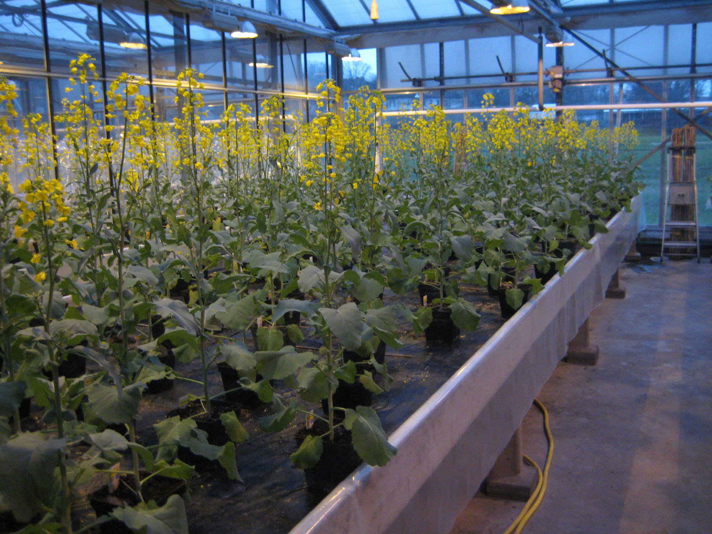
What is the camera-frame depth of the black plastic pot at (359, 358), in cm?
285.4
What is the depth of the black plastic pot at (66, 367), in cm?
272.3
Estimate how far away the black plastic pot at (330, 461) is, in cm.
190.5
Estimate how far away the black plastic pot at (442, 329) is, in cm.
335.2
